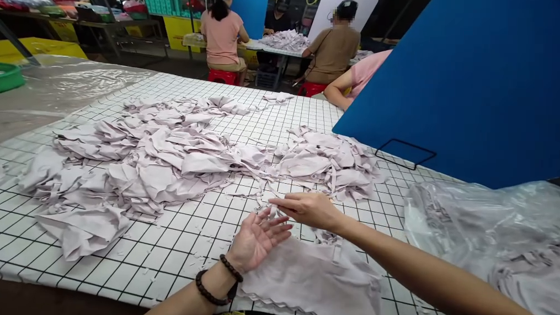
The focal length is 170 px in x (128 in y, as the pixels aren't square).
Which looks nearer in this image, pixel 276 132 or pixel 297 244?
pixel 297 244

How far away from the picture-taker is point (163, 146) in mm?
432

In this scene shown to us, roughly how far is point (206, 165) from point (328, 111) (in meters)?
0.806

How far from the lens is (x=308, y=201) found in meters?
0.311

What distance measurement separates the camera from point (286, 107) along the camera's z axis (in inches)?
37.31

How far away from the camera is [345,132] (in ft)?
2.551

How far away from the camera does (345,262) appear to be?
0.376m

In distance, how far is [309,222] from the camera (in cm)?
31.2

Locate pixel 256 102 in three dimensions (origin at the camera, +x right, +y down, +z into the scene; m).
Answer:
(-0.131, -0.381, 0.924)

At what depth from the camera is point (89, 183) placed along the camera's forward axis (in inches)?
13.37

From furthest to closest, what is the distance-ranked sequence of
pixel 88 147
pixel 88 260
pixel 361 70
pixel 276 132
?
1. pixel 361 70
2. pixel 276 132
3. pixel 88 147
4. pixel 88 260

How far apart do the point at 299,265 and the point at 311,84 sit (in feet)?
7.607

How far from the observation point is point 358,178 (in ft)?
1.844

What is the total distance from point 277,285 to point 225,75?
7.613 ft

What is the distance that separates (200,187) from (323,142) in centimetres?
46.5

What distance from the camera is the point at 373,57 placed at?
3.301ft

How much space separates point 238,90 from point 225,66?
117.5cm

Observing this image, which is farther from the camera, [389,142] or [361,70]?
[361,70]

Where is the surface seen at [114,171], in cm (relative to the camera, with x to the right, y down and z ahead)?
(-39.8, 4.4, 35.5)

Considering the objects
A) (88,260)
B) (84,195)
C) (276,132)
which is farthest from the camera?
(276,132)

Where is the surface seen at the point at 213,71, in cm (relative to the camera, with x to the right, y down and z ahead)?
(-74.5, -127.2, 190.6)

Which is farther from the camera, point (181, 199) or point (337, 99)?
point (337, 99)

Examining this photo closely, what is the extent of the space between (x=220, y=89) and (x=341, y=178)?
89.5cm
